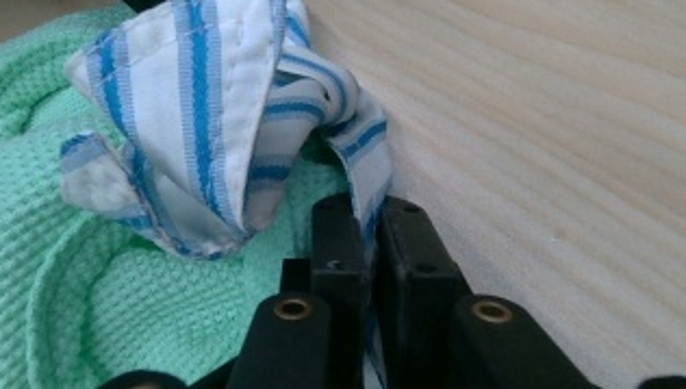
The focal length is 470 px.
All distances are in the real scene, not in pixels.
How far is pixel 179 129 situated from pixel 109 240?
1.08 inches

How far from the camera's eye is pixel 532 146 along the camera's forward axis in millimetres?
128

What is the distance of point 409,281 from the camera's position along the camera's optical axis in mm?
72

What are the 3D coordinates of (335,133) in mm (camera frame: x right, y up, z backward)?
(-2, 12, -95)

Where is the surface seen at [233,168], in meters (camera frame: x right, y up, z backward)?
(-0.017, 0.004, -0.073)

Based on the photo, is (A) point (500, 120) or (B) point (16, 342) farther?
(A) point (500, 120)

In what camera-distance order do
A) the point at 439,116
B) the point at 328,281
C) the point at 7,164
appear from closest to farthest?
the point at 328,281 < the point at 7,164 < the point at 439,116

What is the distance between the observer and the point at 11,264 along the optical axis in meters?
0.10

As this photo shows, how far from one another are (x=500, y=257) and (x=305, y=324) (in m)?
0.07

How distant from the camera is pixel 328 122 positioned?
0.09 meters

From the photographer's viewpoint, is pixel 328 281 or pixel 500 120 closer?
pixel 328 281

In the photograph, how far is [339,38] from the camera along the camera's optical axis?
5.88 inches

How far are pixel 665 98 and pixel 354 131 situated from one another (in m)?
0.09

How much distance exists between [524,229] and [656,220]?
0.101 ft

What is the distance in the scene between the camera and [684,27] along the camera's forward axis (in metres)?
0.14

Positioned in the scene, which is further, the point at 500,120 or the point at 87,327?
the point at 500,120

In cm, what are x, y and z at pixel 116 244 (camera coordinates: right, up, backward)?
(-4.2, -0.9, -8.5)

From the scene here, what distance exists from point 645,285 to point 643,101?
0.05 meters

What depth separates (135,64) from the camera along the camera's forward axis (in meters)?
0.07

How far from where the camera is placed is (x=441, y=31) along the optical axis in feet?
0.48

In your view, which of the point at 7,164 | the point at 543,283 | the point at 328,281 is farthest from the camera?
the point at 543,283

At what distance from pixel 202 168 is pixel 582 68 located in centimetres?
11.4

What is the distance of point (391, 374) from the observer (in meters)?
0.08
